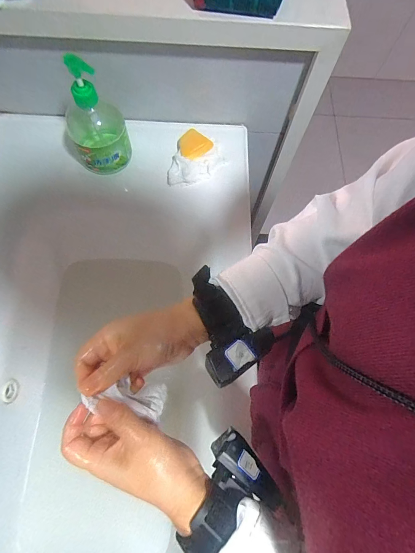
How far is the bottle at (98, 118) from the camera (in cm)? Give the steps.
Edge pixels: (69, 52), (104, 175)
Actual span ≈ 18.5 cm
Span in the image = √((104 - 69)² + (175 - 52)²) = 128 px
Focal length ≈ 300 px
Depth = focal length · actual span / span in the image = 300 · 18.5 / 128 = 43.4 cm
